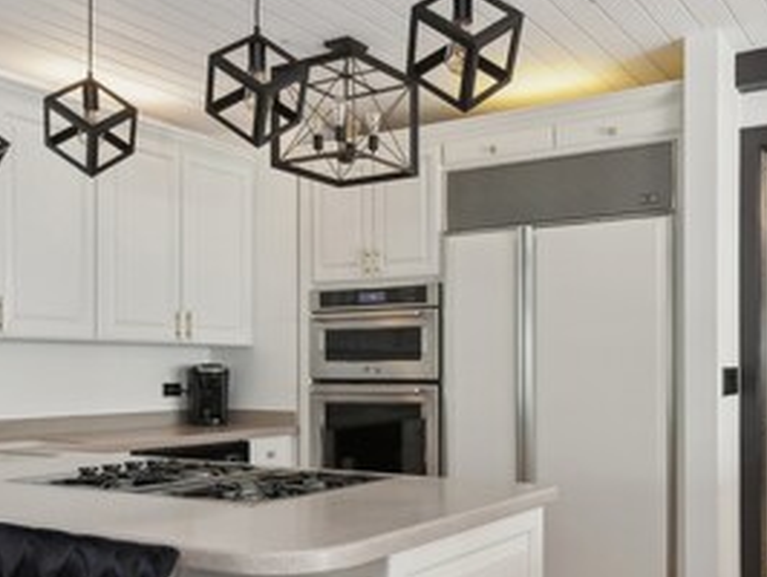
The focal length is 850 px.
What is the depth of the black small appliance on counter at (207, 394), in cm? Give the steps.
Edge pixels: (207, 362), (207, 426)
Actual span ≈ 33.6 cm
Apparent span = 426 - 362 = 64 px
Depth = focal length * actual span / apparent span = 850 * 33.6 / 64 = 446.2 cm
